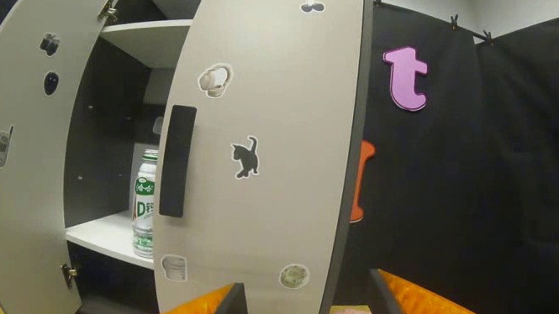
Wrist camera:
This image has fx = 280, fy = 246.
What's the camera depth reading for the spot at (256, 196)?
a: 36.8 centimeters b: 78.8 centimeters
a: 36.8 centimeters
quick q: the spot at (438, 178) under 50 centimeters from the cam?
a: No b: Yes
a: No
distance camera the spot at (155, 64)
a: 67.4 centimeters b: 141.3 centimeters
a: 67.4 centimeters
